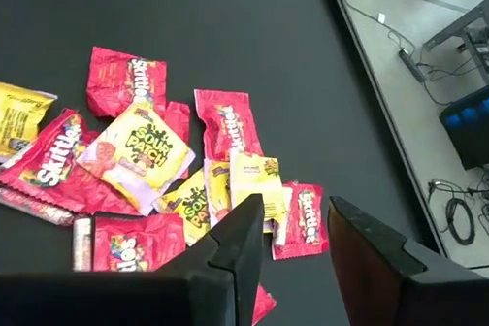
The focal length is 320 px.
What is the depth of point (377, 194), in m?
0.452
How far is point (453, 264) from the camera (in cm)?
6.1
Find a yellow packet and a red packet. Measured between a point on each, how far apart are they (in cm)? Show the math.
Yellow packet: pixel (138, 156), depth ≈ 27.9 cm
Red packet: pixel (141, 243), depth ≈ 27.0 cm
Gap in the image plane ≈ 7.5 cm
Depth gap = 27.9 - 27.0 = 0.9 cm
Total distance = √(gap in the image plane² + depth gap²) = √(7.5² + 0.9²) = 7.6 cm
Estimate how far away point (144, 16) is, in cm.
35.9
